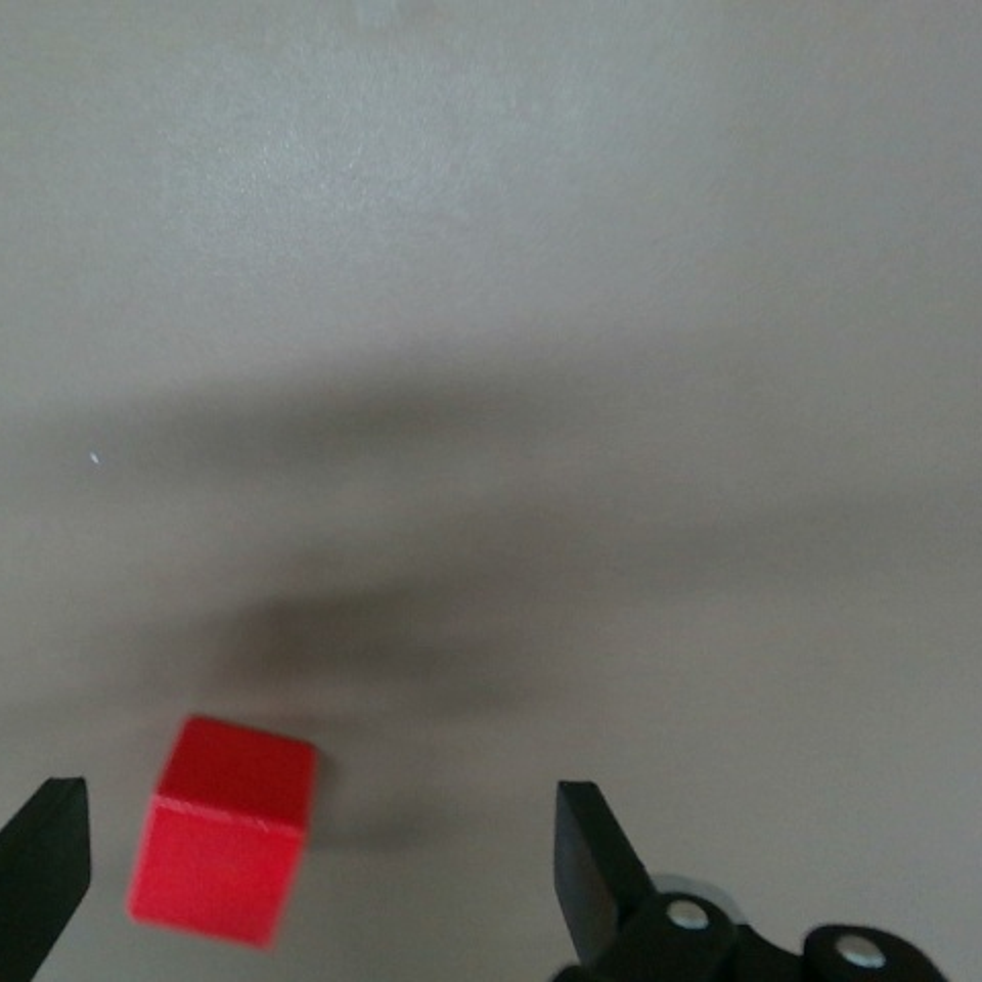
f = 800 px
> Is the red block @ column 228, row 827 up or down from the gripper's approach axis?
Down.
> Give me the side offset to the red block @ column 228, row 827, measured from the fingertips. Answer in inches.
Left by 1.3 in.
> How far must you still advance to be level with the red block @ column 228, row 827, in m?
Roughly 0.066 m.
